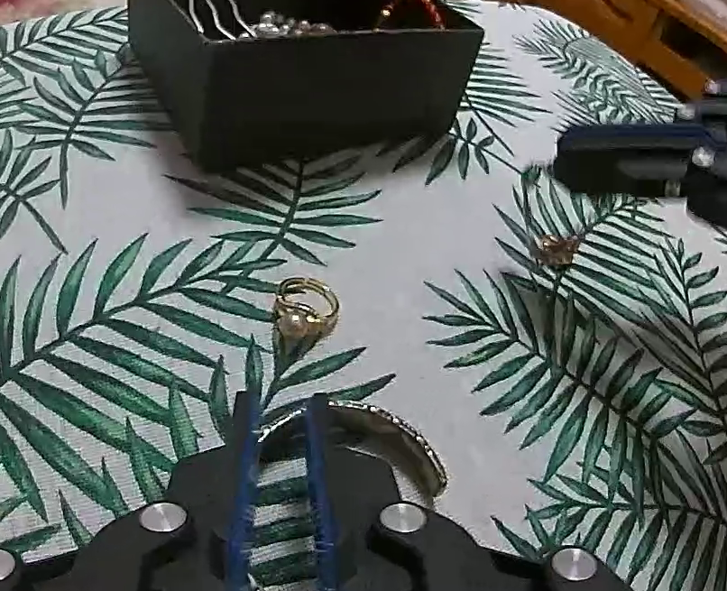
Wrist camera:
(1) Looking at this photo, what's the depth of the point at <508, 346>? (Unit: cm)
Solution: 18.3 cm from the camera.
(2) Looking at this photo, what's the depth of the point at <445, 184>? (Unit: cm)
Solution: 23.3 cm from the camera.
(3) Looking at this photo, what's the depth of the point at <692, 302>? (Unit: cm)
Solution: 22.7 cm from the camera.
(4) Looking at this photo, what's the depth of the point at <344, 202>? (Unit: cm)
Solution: 21.1 cm from the camera.
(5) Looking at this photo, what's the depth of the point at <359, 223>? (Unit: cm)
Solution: 20.5 cm from the camera.
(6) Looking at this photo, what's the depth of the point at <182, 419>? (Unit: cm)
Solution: 13.9 cm from the camera.
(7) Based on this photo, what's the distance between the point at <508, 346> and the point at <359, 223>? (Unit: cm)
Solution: Approximately 7.0 cm.
